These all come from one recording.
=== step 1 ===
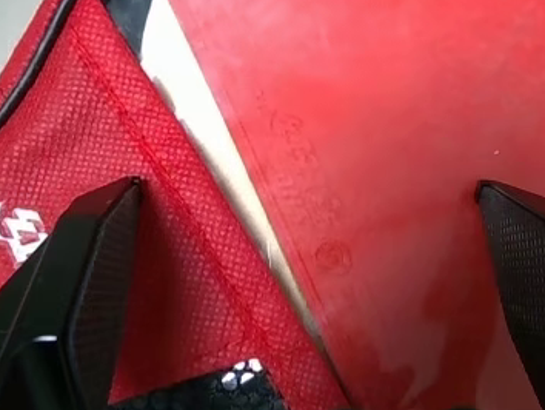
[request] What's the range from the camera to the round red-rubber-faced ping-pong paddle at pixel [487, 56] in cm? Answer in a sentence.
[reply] I'd say 13.0 cm.
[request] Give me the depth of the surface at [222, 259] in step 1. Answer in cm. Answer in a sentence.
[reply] It's about 12.9 cm away.
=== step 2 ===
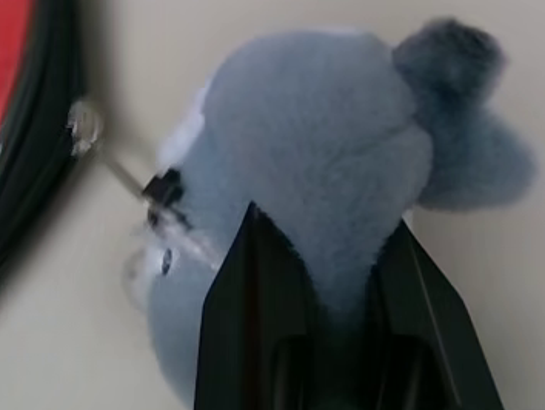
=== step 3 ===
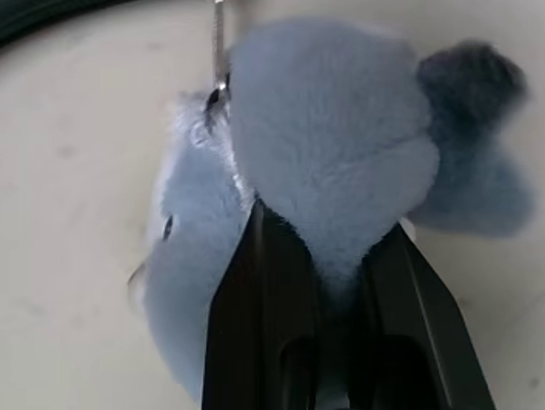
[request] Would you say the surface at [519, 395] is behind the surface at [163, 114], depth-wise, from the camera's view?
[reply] Yes
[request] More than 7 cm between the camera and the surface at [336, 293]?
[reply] Yes
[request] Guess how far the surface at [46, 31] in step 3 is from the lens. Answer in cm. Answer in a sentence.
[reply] It's 16.6 cm away.
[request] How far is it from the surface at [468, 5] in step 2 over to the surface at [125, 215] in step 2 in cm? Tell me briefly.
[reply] Around 12.1 cm.
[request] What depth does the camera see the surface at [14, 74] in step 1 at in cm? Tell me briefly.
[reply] Approximately 12.4 cm.
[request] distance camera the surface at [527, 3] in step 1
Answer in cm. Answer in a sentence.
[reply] That's 12.9 cm.
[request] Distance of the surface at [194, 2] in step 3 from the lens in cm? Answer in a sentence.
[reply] I'd estimate 16.6 cm.
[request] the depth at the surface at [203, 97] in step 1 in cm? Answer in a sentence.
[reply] The depth is 13.0 cm.
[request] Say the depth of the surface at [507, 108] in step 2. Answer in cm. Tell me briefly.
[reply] Maybe 18.4 cm.
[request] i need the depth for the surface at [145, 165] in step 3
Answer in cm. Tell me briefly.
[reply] 17.6 cm, roughly.
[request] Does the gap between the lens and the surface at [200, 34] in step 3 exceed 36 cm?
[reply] No
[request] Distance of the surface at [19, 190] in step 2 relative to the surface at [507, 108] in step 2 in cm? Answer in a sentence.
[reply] I get 14.7 cm.
